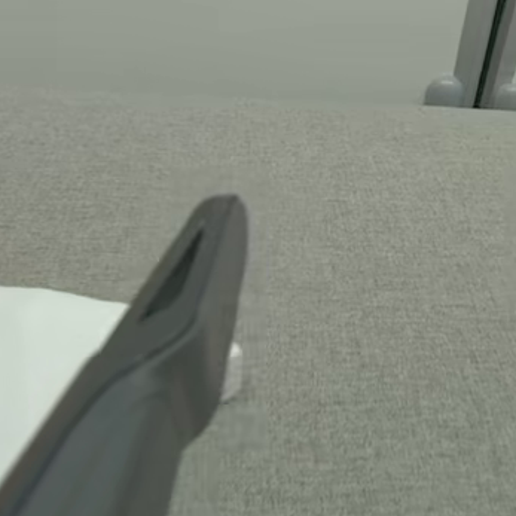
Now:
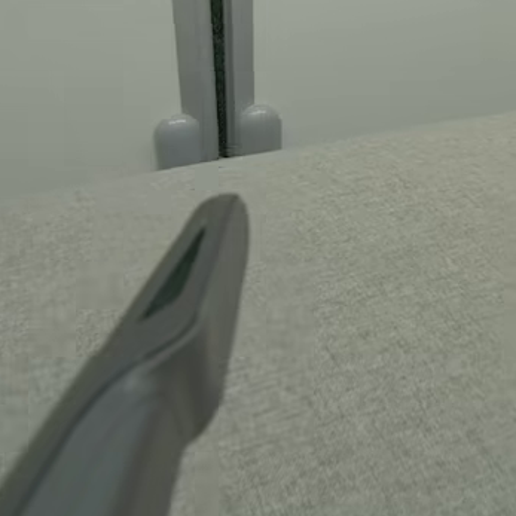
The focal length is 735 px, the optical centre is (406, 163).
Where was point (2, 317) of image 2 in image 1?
[398, 168]
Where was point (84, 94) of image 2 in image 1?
[385, 42]
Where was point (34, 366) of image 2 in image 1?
[425, 199]
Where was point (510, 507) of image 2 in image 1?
out of view
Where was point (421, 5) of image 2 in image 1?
out of view
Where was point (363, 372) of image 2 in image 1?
out of view
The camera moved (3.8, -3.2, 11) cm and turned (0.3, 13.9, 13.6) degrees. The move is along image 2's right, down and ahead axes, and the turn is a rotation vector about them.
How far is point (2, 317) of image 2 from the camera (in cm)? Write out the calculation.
Same point in image 1: (398, 168)
Lens distortion: small
With the camera's turn undone = (398, 168) rotated by (-0.3, -13.9, -13.6) degrees = (219, 195)
Parallax in x = 219 - 2 = 217 px
Pixels from centre = 219 - 406 = -187 px
Depth = (focal length * move right - pixels from centre * move ahead) / parallax = (735 * 3.8 - (-187) * 11) / 217 = (2793 - (-2057)) / 217 = 4850 / 217 = 22.4 cm
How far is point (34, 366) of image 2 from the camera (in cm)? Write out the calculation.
Same point in image 1: (425, 199)
Lens distortion: small
With the camera's turn undone = (425, 199) rotated by (-0.3, -13.9, -13.6) degrees = (255, 220)
Parallax in x = 255 - 34 = 221 px
Pixels from centre = 255 - 406 = -151 px
Depth = (focal length * move right - pixels from centre * move ahead) / parallax = (735 * 3.8 - (-151) * 11) / 221 = (2793 - (-1661)) / 221 = 4454 / 221 = 20.2 cm
